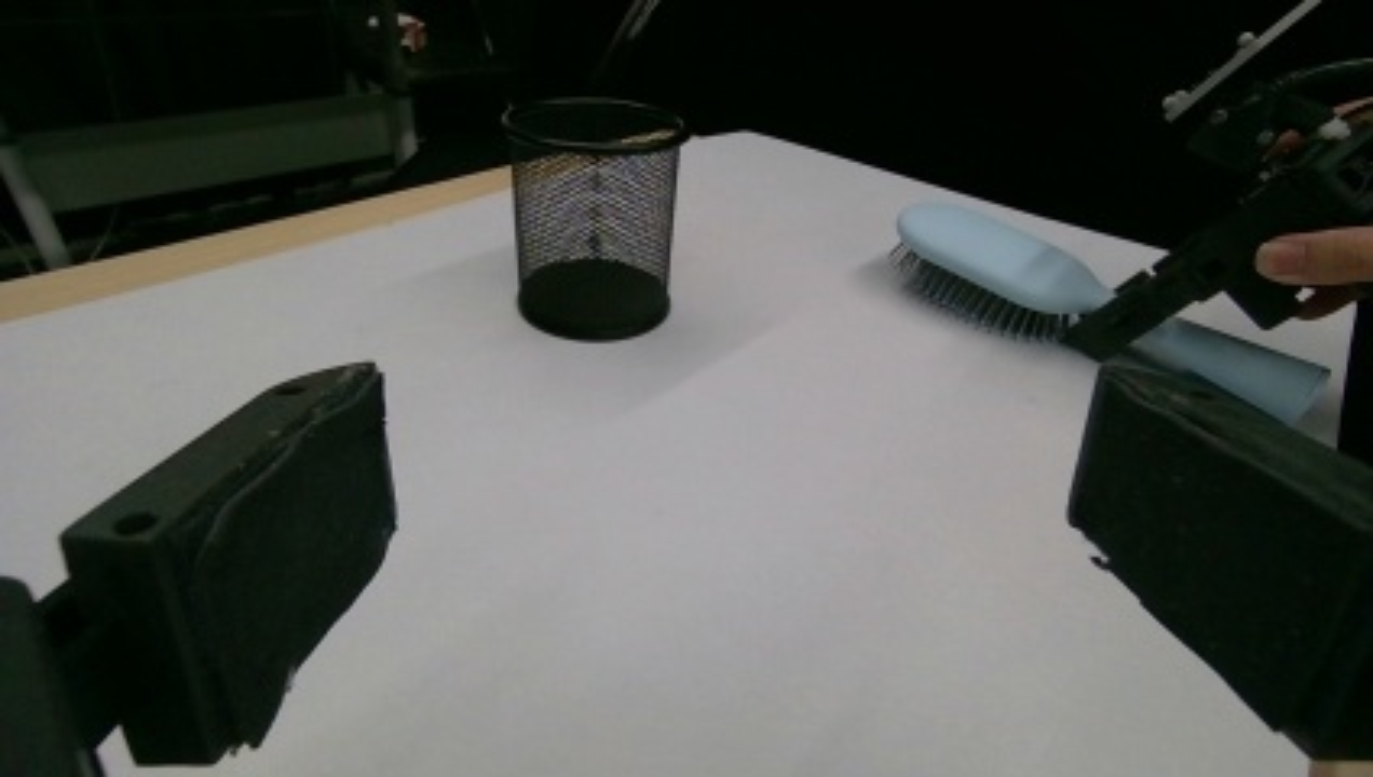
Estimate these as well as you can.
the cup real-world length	12.8 cm.
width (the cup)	7.5 cm.
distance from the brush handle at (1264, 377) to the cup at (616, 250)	33.1 cm.
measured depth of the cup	33.4 cm.
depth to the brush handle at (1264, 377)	35.1 cm.
